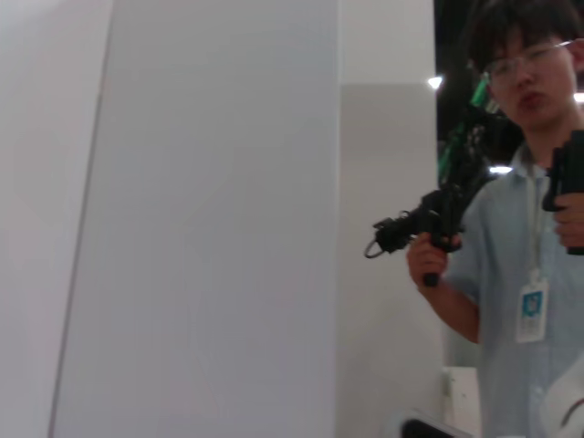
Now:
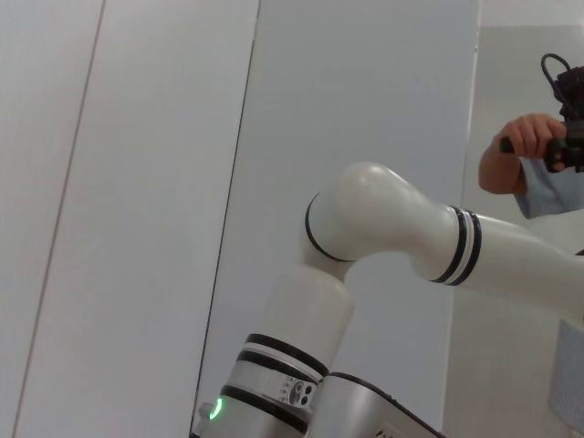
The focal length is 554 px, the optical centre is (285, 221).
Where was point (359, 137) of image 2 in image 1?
[225, 197]
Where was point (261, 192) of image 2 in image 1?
[116, 264]
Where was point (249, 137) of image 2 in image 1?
[99, 200]
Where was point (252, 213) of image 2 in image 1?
[106, 289]
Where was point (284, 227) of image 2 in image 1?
[145, 302]
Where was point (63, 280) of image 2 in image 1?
out of view
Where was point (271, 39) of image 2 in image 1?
[121, 91]
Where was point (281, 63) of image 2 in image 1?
[134, 117]
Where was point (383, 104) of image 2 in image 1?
[249, 161]
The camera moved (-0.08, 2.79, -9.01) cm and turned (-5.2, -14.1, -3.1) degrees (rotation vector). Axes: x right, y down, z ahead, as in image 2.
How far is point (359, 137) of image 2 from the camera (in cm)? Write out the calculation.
Same point in image 1: (225, 197)
Lens distortion: small
Without the rotation = (225, 197) rotated by (5.2, 14.1, 3.1) degrees = (365, 146)
Shift in y = 146 - 137 = 9 px, too small to triangulate
Depth by eye: about 95.4 cm
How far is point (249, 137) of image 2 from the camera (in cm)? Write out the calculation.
Same point in image 1: (99, 200)
Lens distortion: small
Without the rotation = (99, 200) rotated by (5.2, 14.1, 3.1) degrees = (244, 145)
Shift in y = 145 - 137 = 8 px, too small to triangulate
Depth by eye: about 99.3 cm
